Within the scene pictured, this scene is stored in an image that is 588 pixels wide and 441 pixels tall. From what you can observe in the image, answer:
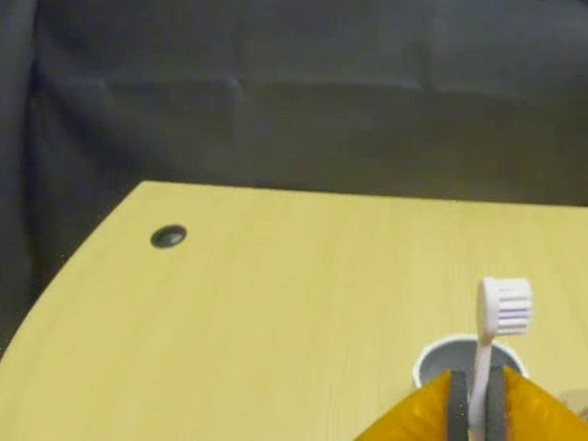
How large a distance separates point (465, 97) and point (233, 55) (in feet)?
1.22

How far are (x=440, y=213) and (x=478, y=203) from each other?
0.07 meters

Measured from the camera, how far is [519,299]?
4.36 inches

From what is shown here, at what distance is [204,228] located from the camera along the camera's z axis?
22.80 inches

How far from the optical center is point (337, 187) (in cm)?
65.2

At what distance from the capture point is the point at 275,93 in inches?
24.36

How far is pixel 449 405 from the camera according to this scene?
0.11m

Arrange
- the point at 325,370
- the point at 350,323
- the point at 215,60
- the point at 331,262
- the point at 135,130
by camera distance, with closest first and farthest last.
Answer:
the point at 325,370 < the point at 350,323 < the point at 331,262 < the point at 215,60 < the point at 135,130

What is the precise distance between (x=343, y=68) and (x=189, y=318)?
427 mm

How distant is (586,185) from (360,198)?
352 mm

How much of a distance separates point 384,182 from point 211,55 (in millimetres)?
372

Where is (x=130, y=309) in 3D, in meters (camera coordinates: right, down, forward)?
(-0.205, 0.116, 0.459)

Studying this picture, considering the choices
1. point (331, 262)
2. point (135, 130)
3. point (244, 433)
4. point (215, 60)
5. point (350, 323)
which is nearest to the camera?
point (244, 433)

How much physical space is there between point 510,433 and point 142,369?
38.9 cm

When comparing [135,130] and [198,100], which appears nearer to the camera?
[198,100]

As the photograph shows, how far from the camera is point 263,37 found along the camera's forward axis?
58.4 cm

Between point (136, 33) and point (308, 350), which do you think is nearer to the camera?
point (308, 350)

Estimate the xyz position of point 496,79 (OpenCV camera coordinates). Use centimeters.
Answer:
(26.6, -22.5, 48.7)

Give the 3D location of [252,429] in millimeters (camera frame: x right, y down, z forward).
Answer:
(-56, 203, 324)

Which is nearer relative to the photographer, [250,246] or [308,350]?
[308,350]

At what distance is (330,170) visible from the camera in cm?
64.3

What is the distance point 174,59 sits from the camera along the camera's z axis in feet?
2.16

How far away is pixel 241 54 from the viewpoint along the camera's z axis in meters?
0.61
